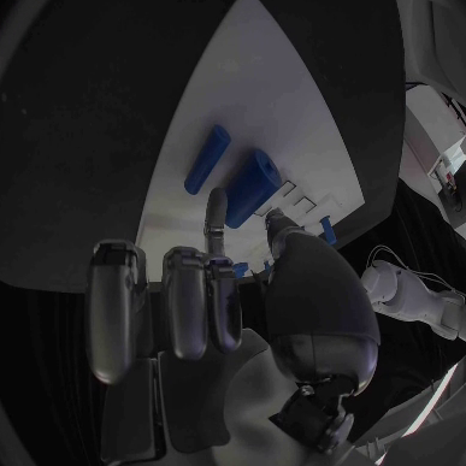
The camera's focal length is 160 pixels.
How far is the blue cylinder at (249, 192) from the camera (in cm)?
11.8
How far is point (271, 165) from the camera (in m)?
0.12
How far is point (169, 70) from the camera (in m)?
0.07
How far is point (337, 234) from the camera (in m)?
0.43
